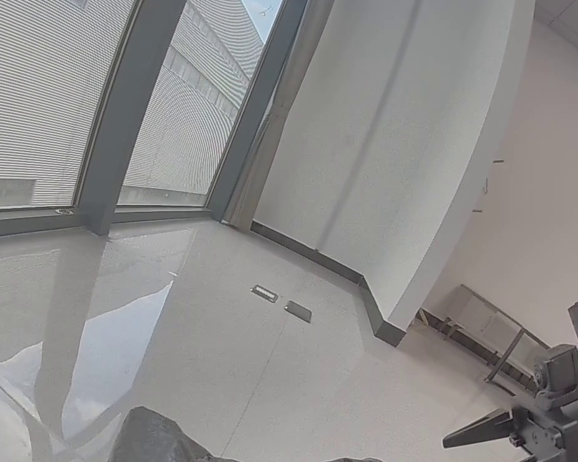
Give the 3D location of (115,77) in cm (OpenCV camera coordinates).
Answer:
(-60.7, -62.1, 107.9)

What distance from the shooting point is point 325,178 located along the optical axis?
2.785 metres

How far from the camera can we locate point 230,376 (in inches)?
27.39

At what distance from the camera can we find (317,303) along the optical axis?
1638 mm

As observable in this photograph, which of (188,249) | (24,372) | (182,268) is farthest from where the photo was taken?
(188,249)

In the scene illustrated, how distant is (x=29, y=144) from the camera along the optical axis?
81.9 centimetres

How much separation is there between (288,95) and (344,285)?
4.902 feet

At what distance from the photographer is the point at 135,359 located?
57.5 cm

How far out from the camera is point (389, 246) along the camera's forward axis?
237.2cm

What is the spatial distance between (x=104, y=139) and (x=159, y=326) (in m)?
0.799

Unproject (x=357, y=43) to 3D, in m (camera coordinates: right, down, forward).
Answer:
(0.638, -1.560, 2.664)

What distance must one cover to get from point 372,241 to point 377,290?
74.5cm

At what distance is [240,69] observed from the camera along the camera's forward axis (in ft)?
7.238

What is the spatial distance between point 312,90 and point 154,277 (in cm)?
225.6

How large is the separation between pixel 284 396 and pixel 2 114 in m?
1.119

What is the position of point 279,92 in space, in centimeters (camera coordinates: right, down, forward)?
(-2.7, -107.0, 250.8)

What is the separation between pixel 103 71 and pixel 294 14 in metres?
1.894

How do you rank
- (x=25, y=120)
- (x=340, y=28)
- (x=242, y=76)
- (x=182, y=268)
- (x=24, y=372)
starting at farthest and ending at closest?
(x=340, y=28) → (x=242, y=76) → (x=182, y=268) → (x=25, y=120) → (x=24, y=372)

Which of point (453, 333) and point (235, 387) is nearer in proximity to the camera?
point (235, 387)

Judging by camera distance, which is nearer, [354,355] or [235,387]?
[235,387]

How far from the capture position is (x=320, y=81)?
270.7 centimetres

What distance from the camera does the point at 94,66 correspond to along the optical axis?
992mm

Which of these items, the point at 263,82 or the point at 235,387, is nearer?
the point at 235,387
